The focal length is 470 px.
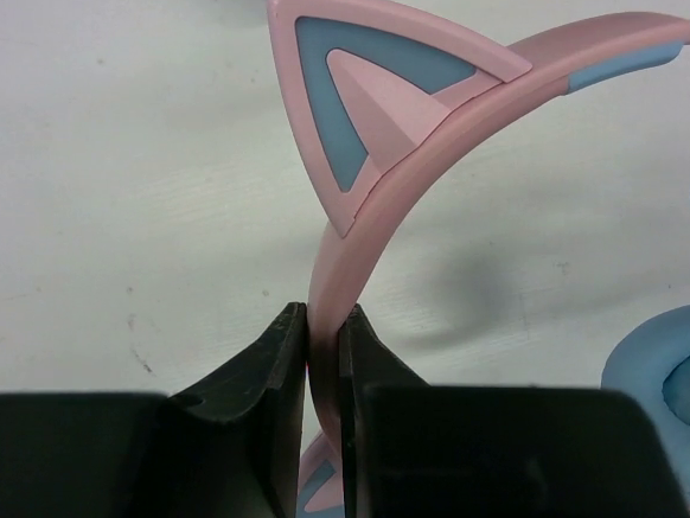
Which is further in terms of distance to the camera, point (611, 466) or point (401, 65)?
point (401, 65)

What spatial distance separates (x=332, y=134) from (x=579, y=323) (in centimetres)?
28.8

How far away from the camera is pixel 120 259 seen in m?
0.309

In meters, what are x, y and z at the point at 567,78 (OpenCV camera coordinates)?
(0.045, -0.037, 0.094)

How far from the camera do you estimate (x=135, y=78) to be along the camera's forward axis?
0.303 m

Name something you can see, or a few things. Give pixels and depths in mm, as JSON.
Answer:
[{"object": "pink cat-ear headband", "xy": [433, 126], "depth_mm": 98}]

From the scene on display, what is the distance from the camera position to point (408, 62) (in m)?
0.093

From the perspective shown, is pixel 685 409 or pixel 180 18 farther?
pixel 180 18

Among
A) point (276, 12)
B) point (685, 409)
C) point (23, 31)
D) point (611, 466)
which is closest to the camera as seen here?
point (611, 466)

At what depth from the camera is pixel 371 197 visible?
0.343 feet

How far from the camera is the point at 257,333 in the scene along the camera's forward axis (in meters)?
0.315

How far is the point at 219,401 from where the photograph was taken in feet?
0.235

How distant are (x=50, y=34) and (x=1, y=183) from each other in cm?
10.3

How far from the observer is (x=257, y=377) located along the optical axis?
0.085 m

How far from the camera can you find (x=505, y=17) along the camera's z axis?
1.015 feet

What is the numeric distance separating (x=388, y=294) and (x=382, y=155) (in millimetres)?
222

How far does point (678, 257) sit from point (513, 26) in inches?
7.76

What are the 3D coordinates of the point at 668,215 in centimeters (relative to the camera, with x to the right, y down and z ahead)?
(22.5, -3.1, 32.1)
